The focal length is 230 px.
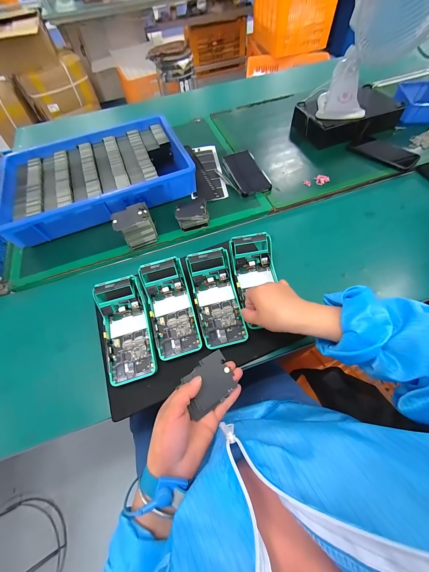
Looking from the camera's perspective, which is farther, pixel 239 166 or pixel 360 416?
pixel 239 166

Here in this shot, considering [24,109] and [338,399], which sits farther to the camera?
[24,109]

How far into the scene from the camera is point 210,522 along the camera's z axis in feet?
0.618

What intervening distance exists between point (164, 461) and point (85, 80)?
2447 millimetres

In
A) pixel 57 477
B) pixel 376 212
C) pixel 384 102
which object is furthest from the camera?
pixel 57 477

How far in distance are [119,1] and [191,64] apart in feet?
2.606

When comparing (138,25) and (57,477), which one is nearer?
(57,477)

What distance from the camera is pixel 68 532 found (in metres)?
0.831

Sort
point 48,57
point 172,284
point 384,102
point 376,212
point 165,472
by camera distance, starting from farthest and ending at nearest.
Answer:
point 48,57 → point 384,102 → point 376,212 → point 172,284 → point 165,472

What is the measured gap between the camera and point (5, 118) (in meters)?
1.654

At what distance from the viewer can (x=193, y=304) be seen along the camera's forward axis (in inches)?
15.98

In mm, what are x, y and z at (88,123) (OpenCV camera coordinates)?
(-1051, -1355, 1893)

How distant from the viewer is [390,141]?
616 millimetres

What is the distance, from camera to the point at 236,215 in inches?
20.43

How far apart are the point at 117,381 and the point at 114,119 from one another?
7.689ft

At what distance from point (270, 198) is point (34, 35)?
205.3 centimetres

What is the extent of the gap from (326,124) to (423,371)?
0.612 metres

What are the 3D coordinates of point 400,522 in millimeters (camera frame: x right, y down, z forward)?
(128, 163, 156)

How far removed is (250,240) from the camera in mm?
412

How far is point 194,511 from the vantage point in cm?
19.8

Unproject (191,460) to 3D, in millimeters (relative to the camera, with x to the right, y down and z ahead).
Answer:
(-26, 195, 253)

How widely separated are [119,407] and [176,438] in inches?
5.77

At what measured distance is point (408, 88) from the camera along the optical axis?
646 mm
